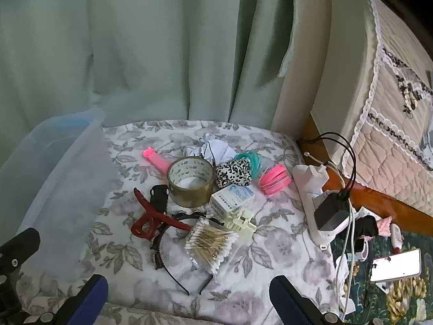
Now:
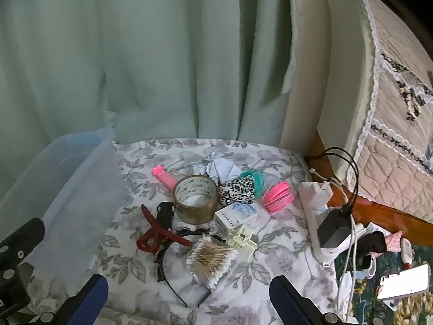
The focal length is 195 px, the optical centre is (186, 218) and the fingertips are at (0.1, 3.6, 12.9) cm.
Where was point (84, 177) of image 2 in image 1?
[71, 163]
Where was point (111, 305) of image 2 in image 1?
[108, 299]
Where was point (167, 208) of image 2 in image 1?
[160, 191]
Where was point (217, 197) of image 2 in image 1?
[213, 179]
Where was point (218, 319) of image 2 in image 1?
[222, 305]
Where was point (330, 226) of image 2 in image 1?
[329, 209]
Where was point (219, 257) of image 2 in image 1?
[219, 241]
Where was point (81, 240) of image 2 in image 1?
[69, 229]
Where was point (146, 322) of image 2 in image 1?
[148, 315]
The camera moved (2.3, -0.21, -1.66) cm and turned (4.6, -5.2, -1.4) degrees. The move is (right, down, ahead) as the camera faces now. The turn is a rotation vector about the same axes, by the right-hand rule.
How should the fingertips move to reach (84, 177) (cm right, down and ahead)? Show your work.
In image 1: (71, 163)
Lens distortion: too large to triangulate
Estimated depth ≈ 27.2 cm
Right of the camera ≈ -16.1 cm
Down from the camera ≈ -6.4 cm
Offset = (right, down, depth) - fingertips = (-16.1, -6.4, 27.2) - (0.1, 3.6, 12.9) = (-16.2, -10.0, 14.3) cm
If I closed now, would that point be between the fingertips? no
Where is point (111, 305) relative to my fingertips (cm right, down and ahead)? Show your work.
In image 1: (108, 299)
Lens distortion: too large to triangulate
Estimated depth ≈ 28.0 cm
Right of the camera ≈ -12.3 cm
Down from the camera ≈ 14.3 cm
Offset = (right, down, depth) - fingertips = (-12.3, 14.3, 28.0) - (0.1, 3.6, 12.9) = (-12.4, 10.7, 15.1) cm
If I closed now, would that point be between the fingertips? no
